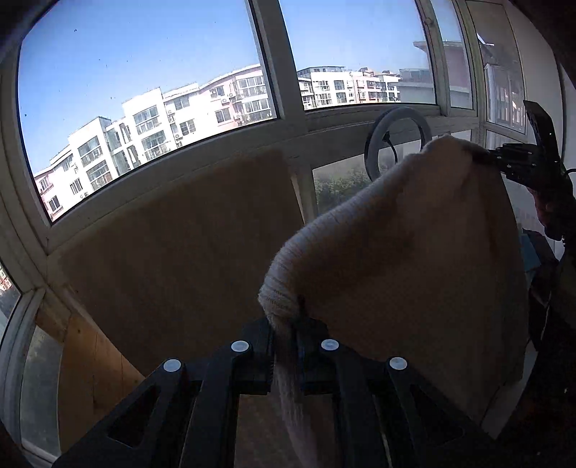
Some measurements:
point x=131, y=100 depth from viewpoint ... 12.5 in
camera proximity point x=316, y=371 vs point x=143, y=290 ... Point x=316, y=371
point x=237, y=205 z-depth ... 16.3 in
estimated depth of point x=360, y=168 ... 25.8 in
camera range to point x=312, y=356 ... 3.0 in
depth to point x=387, y=116 ... 16.6 in
line length point x=360, y=168 to point x=131, y=100 ... 26.2 in
